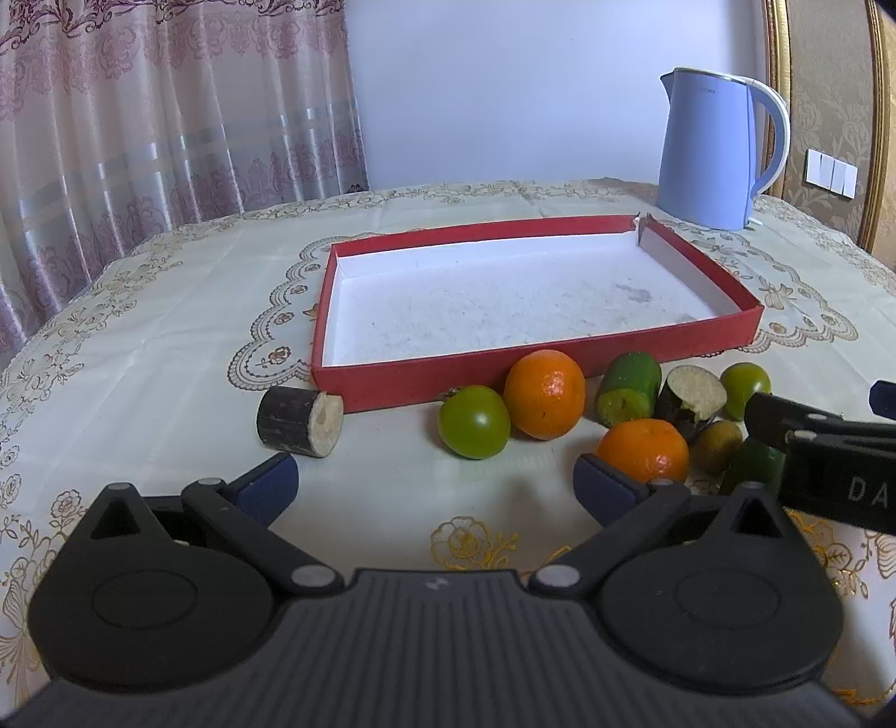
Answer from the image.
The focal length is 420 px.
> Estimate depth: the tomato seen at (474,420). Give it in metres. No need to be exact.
0.19 m
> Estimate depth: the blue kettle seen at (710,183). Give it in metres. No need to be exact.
0.44 m
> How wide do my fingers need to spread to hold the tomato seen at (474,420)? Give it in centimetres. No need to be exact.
3 cm
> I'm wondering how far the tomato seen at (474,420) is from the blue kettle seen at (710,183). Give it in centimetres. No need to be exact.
51 cm
